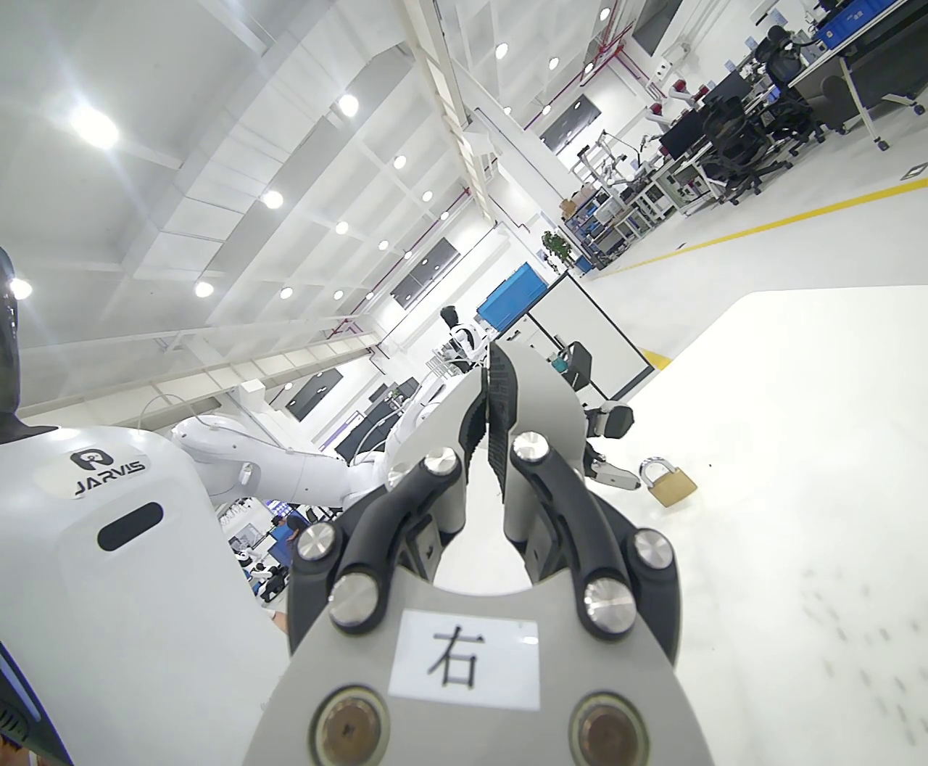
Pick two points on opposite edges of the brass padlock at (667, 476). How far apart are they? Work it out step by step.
Actual size: about 4.2 cm
Edges: (651, 493), (677, 467)
Apparent size = sqrt((677 - 651)^2 + (493 - 467)^2) = 37 px
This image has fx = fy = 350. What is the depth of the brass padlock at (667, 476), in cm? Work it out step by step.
Distance from the camera = focal length * actual size / apparent size = 350 * 4.2 / 37 = 39.7 cm
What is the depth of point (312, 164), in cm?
353.5
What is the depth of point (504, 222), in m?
5.811
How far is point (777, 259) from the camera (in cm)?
207.8
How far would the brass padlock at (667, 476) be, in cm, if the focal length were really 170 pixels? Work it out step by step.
Distance from the camera = focal length * actual size / apparent size = 170 * 4.2 / 37 = 19.3 cm
